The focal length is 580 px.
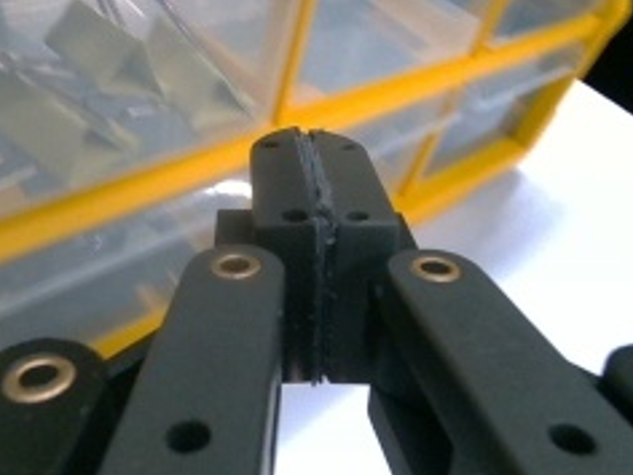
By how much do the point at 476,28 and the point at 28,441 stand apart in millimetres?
264

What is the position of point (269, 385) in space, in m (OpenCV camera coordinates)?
(-0.005, 0.016, 0.061)

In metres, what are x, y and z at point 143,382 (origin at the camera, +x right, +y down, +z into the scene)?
(-0.018, 0.015, 0.060)

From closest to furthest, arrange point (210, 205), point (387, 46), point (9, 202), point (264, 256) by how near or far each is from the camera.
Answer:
point (264, 256)
point (9, 202)
point (210, 205)
point (387, 46)

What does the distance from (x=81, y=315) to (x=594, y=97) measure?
503 millimetres

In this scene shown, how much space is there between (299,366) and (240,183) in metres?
0.125

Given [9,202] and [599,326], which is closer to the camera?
[9,202]

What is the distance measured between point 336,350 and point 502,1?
22.6cm

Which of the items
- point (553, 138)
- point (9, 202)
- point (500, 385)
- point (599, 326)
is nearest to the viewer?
point (500, 385)

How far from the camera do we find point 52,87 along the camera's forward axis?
0.447 ft

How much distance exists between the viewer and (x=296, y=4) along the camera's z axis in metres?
0.178

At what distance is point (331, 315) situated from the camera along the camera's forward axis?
9.8 centimetres

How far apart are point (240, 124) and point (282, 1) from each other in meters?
0.044

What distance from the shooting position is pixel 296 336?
0.097 metres

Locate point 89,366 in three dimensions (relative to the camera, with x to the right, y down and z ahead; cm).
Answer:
(-2.6, 1.5, 6.4)

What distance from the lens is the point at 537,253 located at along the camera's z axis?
0.388 m

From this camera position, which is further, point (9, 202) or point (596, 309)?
point (596, 309)

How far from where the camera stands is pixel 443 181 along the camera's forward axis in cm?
37.4

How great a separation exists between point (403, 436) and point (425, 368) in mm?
17

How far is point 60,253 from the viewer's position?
17.1 cm

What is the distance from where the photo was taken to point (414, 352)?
0.075 metres

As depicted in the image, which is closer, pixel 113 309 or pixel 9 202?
pixel 9 202

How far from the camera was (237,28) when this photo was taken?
0.168 m
